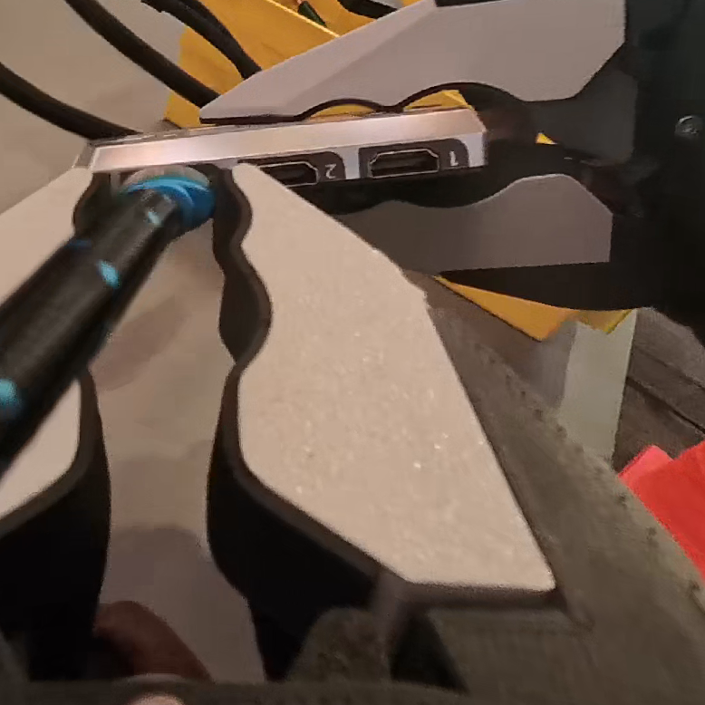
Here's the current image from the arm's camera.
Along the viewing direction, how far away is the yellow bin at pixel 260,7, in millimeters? The yellow bin at pixel 260,7 sits about 377mm away.
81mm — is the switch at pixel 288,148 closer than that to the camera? No.
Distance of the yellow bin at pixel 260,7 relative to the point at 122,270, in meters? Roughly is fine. Estimated: 0.34m.
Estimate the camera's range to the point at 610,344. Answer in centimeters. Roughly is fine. That's 50cm.
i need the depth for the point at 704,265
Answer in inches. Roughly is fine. That's 8in.
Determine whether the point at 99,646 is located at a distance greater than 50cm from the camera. No.
